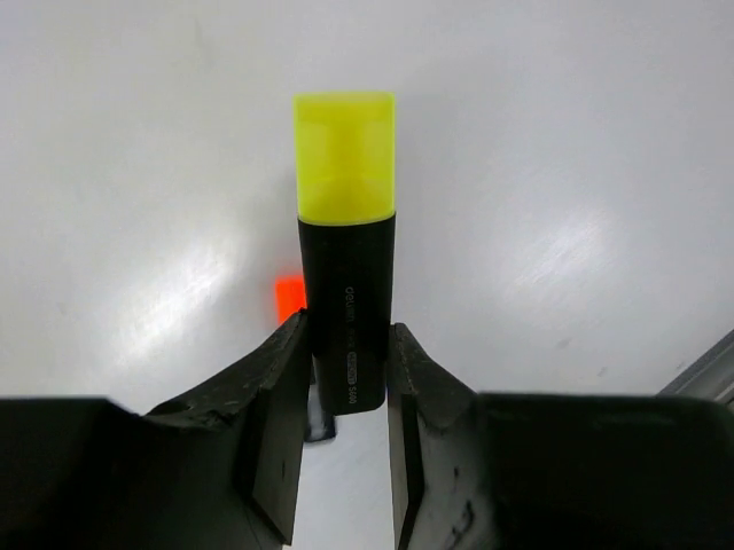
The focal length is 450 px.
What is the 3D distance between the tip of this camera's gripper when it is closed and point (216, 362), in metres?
0.155

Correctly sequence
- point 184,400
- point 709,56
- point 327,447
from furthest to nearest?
point 709,56
point 327,447
point 184,400

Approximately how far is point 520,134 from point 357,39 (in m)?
0.123

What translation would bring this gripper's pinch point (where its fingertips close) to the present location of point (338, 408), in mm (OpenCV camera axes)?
(-3, 26, 1)

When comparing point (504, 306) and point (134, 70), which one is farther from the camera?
point (504, 306)

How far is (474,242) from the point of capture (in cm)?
30.1

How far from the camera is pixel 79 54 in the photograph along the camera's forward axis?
0.247 metres

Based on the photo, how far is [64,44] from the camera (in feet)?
0.804

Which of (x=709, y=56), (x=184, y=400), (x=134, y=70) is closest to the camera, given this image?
(x=184, y=400)

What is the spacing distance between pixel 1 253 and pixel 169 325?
0.317ft

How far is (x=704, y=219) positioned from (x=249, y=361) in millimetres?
372

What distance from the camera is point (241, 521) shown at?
2.78 inches

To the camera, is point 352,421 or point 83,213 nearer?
point 83,213

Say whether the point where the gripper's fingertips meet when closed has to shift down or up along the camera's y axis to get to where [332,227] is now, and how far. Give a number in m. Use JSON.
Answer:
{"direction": "up", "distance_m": 0.031}

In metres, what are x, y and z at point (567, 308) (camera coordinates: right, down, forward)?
(0.142, 0.021, 0.319)

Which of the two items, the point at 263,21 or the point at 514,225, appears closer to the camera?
the point at 263,21

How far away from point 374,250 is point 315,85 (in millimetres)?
185

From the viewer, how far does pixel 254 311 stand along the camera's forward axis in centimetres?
27.6

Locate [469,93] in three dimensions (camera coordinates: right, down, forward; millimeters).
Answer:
(67, -121, 292)

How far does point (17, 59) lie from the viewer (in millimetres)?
241

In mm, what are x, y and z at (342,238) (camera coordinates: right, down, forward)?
(-7, -11, 124)

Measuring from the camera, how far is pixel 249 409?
2.95 inches

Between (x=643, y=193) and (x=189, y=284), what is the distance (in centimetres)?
31.9

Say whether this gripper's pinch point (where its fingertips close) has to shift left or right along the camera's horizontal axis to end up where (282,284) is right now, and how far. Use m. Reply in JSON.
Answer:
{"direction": "left", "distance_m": 0.045}

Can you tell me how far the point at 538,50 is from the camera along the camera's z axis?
0.982ft

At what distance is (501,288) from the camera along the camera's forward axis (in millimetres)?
308

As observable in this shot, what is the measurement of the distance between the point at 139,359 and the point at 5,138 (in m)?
0.141
